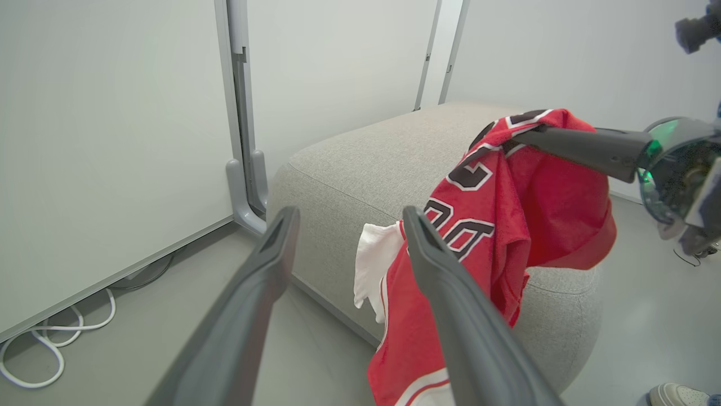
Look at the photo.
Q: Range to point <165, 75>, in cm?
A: 50.6 cm
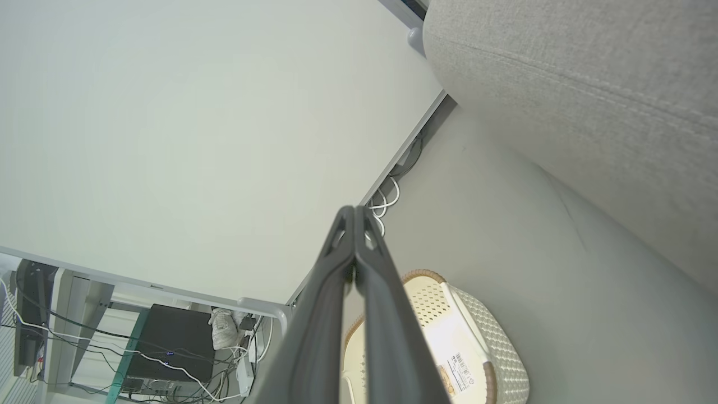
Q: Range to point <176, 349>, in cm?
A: 160.8 cm
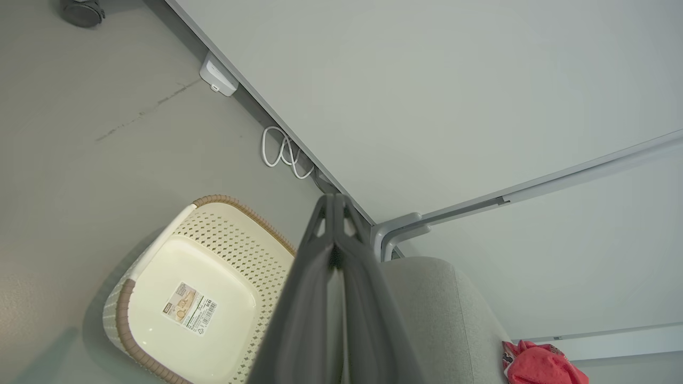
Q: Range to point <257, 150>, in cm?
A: 71.8 cm
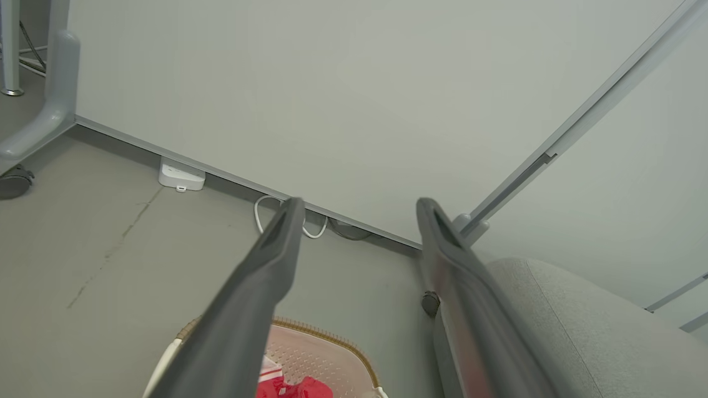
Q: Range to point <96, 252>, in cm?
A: 53.4 cm
